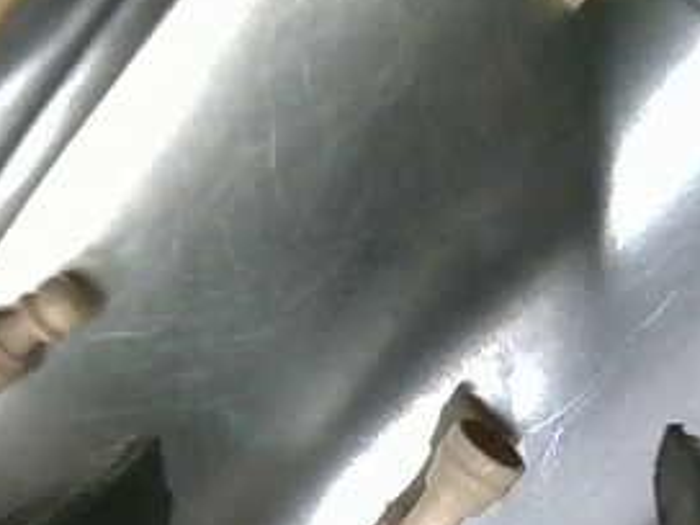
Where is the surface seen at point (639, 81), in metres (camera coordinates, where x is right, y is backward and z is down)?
(0.057, -0.196, -0.036)

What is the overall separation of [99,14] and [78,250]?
0.155ft

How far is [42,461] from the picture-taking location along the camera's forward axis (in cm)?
22.4

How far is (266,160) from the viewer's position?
0.206 meters

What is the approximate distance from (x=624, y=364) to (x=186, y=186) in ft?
0.321

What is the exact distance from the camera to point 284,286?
0.693 ft

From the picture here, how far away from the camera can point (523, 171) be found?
0.663 feet

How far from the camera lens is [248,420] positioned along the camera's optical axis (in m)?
0.218

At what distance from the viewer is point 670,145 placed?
0.652 ft

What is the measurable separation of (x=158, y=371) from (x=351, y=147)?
63 mm

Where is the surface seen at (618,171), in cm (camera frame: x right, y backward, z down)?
(5.4, -20.1, -1.8)

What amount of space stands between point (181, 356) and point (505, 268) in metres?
0.071

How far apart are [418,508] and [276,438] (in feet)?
0.113

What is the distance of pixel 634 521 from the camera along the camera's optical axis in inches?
8.52

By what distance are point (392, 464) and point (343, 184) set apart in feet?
0.203

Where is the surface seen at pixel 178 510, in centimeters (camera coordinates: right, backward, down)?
(-3.7, -22.4, 5.5)

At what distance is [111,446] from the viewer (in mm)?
222

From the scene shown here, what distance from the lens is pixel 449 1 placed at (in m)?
0.196
